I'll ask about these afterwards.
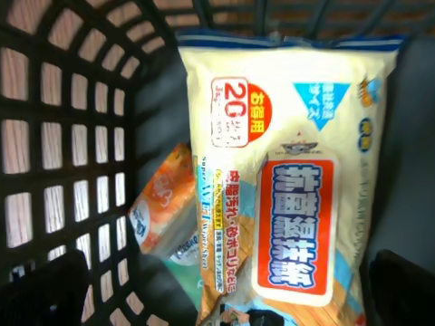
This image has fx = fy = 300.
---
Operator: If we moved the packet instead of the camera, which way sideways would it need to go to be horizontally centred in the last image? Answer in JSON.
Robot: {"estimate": "left"}
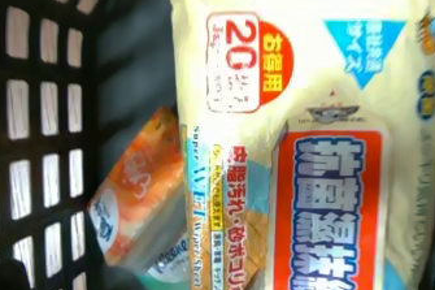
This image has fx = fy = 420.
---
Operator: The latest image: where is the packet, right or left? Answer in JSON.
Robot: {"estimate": "right"}
